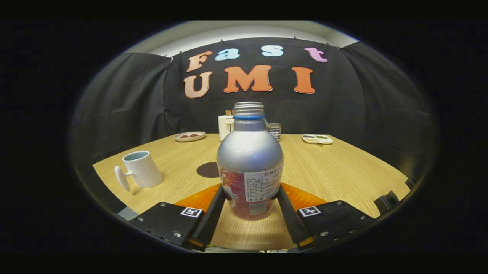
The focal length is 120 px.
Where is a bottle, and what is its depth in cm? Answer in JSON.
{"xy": [249, 167], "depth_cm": 9.7}
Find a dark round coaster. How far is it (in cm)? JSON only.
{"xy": [207, 169], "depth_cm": 33.8}
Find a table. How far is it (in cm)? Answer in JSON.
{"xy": [343, 171], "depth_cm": 26.1}
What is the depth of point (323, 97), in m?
0.75
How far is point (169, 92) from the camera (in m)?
0.96
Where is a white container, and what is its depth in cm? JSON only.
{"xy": [225, 127], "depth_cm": 66.7}
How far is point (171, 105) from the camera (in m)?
1.00
